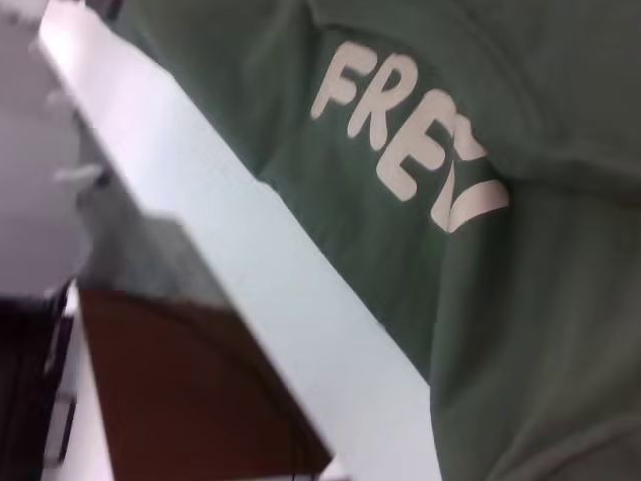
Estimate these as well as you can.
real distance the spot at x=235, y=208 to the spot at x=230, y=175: 1.0 in.
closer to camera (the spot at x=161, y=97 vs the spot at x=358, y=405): The spot at x=358, y=405.
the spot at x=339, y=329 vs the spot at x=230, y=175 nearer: The spot at x=339, y=329.
